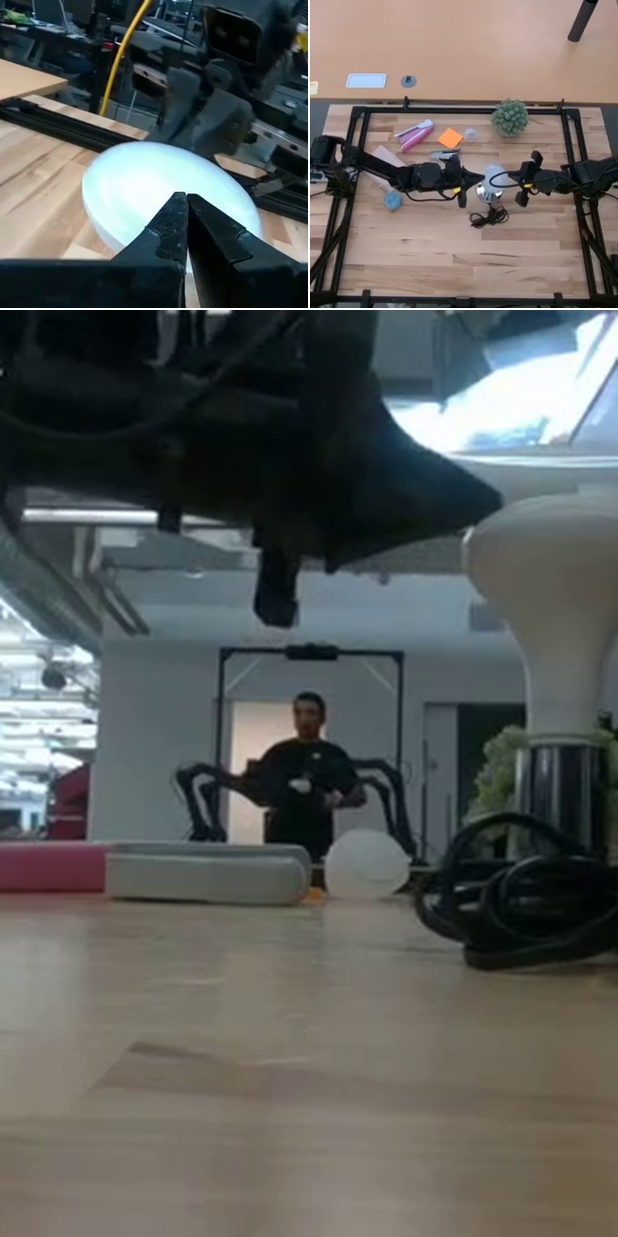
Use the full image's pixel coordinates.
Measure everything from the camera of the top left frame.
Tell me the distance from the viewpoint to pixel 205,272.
Around 75 millimetres
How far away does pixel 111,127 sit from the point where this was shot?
Around 626 millimetres
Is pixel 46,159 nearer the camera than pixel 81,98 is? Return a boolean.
True
